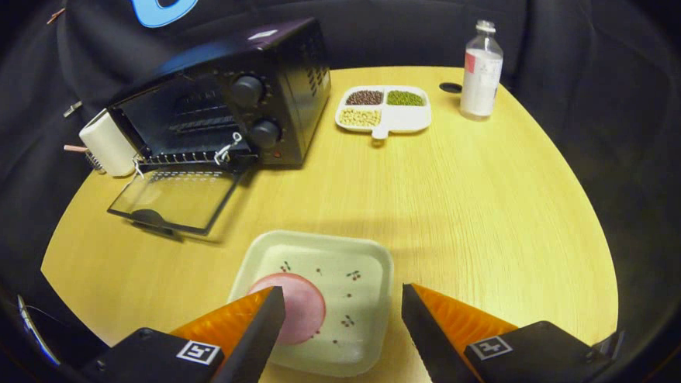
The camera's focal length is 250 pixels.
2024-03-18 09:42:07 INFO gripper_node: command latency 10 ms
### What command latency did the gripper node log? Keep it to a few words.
10 ms

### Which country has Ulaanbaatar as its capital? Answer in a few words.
Mongolia

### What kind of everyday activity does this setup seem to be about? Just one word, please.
Cooking

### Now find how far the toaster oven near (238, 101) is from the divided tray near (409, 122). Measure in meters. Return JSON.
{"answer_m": 0.253}

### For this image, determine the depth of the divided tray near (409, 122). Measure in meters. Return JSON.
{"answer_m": 0.371}

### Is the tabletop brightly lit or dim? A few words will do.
Brightly lit

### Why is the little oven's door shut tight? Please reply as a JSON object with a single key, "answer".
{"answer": "The oven's door isn't shut; it is hanging open."}

